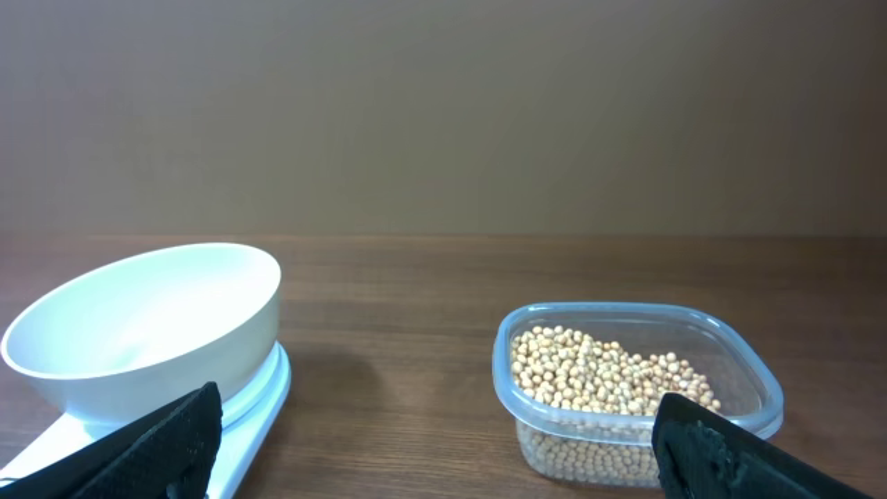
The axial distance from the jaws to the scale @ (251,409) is 166 millimetres.
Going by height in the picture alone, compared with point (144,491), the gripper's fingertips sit higher.
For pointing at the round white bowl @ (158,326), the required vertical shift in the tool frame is down.
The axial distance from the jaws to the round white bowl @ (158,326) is 235 millimetres.
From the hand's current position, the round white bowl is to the left.
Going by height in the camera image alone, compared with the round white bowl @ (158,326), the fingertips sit lower.
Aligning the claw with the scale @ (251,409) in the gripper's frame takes 132 millimetres to the left and 162 millimetres down.
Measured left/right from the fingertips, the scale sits 132 millimetres to the left.
